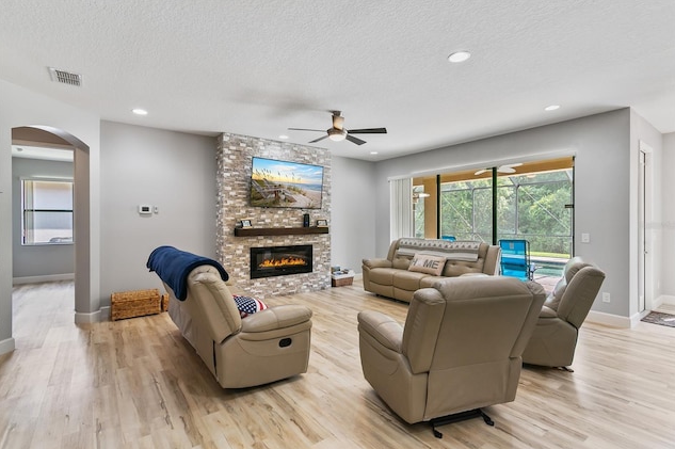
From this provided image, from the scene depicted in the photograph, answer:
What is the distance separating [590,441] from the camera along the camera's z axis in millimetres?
1978

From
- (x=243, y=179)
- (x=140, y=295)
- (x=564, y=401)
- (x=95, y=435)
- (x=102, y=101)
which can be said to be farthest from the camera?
(x=243, y=179)

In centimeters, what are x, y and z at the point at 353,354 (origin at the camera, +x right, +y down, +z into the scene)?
(16, 134, 328)

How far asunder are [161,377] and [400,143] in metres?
5.13

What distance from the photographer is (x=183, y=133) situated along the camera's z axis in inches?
209

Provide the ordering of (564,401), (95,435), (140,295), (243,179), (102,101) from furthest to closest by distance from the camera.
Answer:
1. (243,179)
2. (140,295)
3. (102,101)
4. (564,401)
5. (95,435)

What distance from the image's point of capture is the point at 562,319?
2874 millimetres

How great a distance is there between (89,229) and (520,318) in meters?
5.03

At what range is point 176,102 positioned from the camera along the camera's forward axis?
3.91 m

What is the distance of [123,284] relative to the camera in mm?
4770

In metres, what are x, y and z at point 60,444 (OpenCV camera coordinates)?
(-1.68, 1.33, 1.93)

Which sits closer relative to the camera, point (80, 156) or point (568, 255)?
point (80, 156)

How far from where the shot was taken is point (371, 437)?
2.00m

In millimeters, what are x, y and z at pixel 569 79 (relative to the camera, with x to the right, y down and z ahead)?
(2347, -1465, 3236)

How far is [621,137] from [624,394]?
129 inches

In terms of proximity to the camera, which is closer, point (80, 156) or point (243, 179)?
point (80, 156)

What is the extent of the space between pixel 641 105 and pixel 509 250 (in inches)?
98.2

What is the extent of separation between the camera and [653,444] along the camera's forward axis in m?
1.97

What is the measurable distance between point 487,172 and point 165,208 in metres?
5.66

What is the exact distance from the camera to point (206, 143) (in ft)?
18.2

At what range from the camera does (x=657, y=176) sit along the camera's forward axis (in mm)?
5132

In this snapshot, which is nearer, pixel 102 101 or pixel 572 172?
pixel 102 101

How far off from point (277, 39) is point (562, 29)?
2.15m
